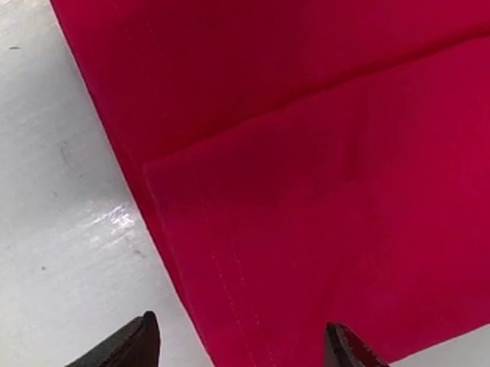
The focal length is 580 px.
### lateral delta fingertips to the crimson cloth @ (407,123)
[inches] Digits only. Positive means right.
+2.0

### How far ahead, along the approach direction, is the crimson cloth @ (407,123) from the gripper fingers? [inches] Digits only.
2.7

